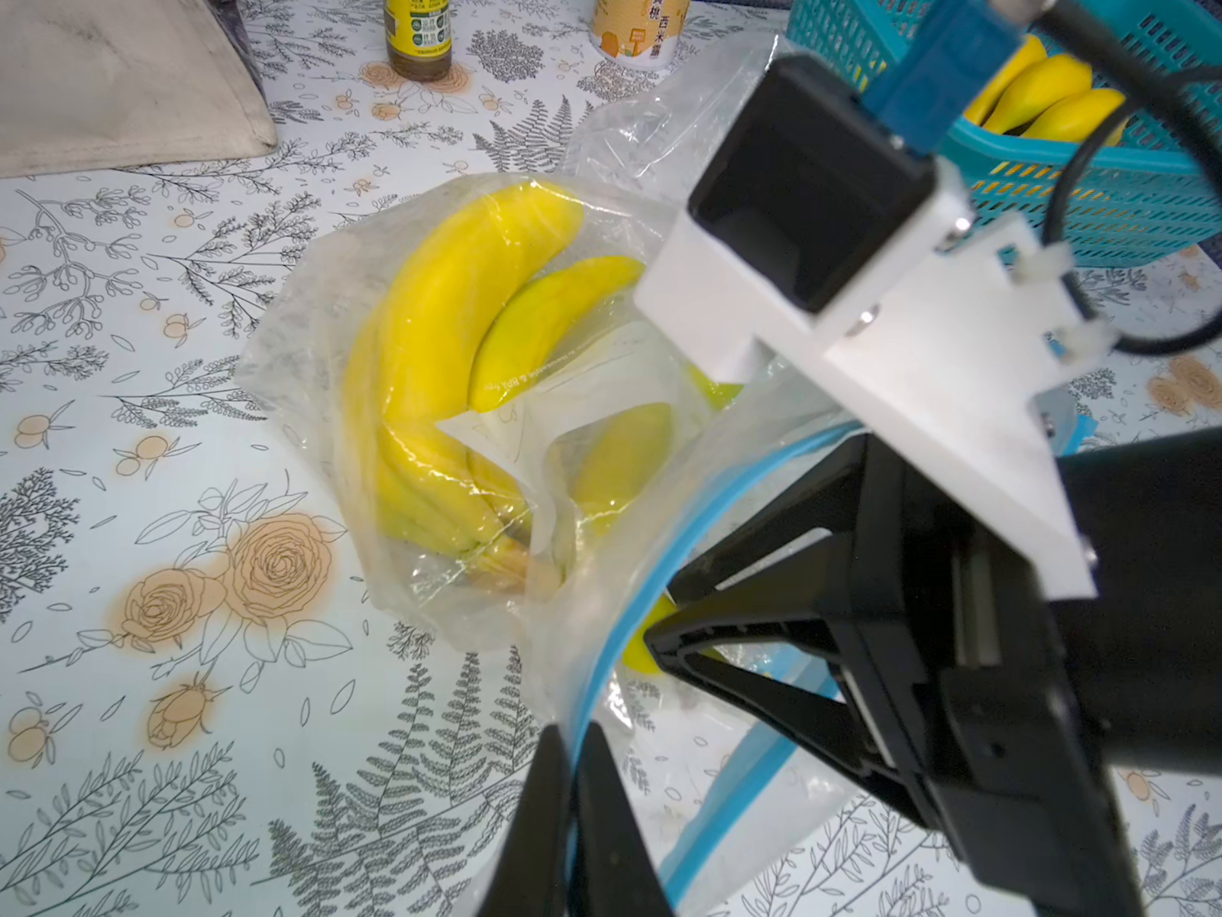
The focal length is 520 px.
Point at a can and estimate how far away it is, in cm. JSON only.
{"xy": [637, 31], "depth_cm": 39.8}
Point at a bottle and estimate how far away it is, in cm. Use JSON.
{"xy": [417, 39], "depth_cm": 34.0}
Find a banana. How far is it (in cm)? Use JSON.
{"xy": [442, 341], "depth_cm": 18.2}
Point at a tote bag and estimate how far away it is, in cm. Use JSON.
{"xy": [22, 96], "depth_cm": 24.6}
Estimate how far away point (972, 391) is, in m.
0.09
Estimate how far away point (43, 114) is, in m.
0.26
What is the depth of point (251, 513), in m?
0.22
